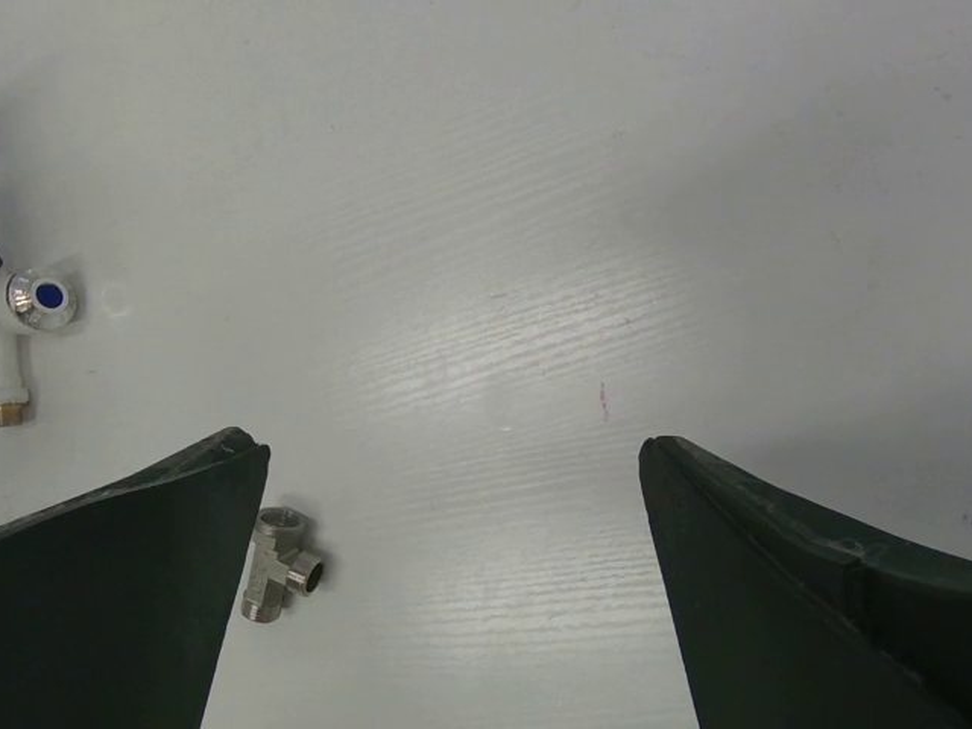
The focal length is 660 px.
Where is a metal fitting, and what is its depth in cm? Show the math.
Location: (284, 565)
Edge pixels: (277, 617), (294, 512)
Size in pixels = sqrt((294 - 277)**2 + (617 - 512)**2) = 106 px
Physical size ~ 5.5 cm
Depth = focal length * physical size / size in pixels = 660 * 5.5 / 106 = 34.2 cm
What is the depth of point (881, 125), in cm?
24.3
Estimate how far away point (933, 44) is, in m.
0.24
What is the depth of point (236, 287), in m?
0.35
